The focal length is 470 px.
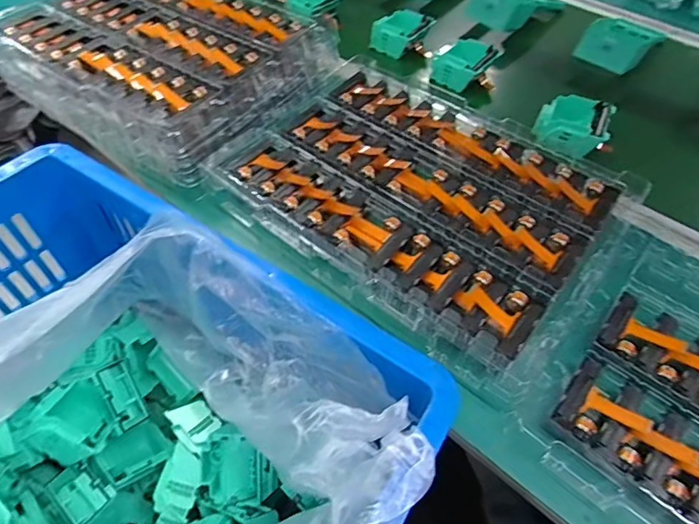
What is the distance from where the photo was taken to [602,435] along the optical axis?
1.166 ft

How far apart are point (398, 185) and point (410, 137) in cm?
7.3

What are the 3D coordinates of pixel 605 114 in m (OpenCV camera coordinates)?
(0.323, -0.187, 0.583)

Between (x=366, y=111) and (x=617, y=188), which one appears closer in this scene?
(x=617, y=188)

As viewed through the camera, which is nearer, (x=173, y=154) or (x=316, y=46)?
(x=173, y=154)

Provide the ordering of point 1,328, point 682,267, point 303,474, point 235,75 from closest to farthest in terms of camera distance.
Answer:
point 303,474 → point 1,328 → point 682,267 → point 235,75

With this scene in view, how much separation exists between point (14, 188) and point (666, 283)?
65.4cm

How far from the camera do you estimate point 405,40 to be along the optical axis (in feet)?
2.272

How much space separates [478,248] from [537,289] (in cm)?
6.3

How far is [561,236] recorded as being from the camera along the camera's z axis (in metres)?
0.442

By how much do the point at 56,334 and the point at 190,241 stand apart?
15.7 centimetres

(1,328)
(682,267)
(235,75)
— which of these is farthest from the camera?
(235,75)

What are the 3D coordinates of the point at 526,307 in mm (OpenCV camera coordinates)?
(150, 38, 400)

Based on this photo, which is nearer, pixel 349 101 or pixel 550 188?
pixel 550 188

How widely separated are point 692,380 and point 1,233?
653 millimetres

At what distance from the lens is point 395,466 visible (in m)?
0.300

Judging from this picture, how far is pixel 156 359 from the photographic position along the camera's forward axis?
0.576m

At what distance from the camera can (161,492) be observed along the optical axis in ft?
1.633

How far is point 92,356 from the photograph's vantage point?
22.14 inches

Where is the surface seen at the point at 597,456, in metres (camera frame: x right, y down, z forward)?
(0.182, 0.142, 0.348)

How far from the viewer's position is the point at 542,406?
38.6 cm

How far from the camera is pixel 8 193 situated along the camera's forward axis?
0.473 m

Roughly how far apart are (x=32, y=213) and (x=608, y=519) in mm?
593
